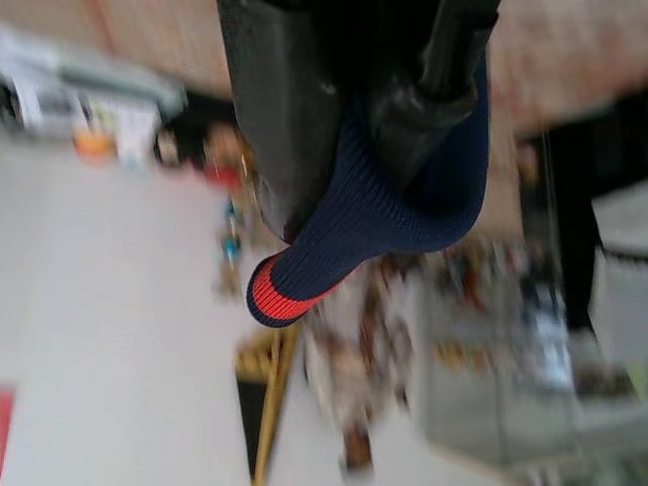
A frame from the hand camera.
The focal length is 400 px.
Question: Compute the depth of the spot at (555, 75) in camera coordinates. (in cm)
Answer: Around 61.4 cm.

Question: what is distance of the spot at (153, 17) to the camera
(in cm)
Answer: Around 51.2 cm.

Question: Tell me if the spot at (345, 406) is nearer to the camera than 200 cm.
Answer: Yes.

Question: How much is the distance from the spot at (122, 73) to the spot at (153, 17) in cm?
Answer: Around 46.2 cm.

Question: In this picture, how far from the camera is the spot at (122, 73) in cm?
Answer: Around 89.6 cm.

Question: Tell me the distance from the viewpoint to the spot at (300, 102). (in cm)
Answer: Around 13.4 cm.

Question: Could you tell me how far apart the spot at (345, 406) and the spot at (334, 356) really are in cm?
Answer: Around 16.3 cm.

